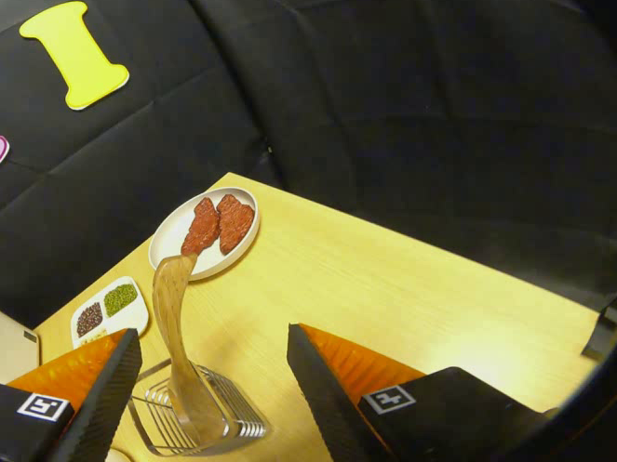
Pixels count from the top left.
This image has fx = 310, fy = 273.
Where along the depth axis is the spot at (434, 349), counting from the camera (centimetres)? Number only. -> 25.1
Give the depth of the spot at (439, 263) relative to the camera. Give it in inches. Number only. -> 12.6
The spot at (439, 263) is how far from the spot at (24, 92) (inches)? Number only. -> 31.6
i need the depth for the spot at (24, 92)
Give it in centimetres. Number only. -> 33.6
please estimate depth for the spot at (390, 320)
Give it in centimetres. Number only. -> 29.1
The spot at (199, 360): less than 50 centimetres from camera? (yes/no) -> yes
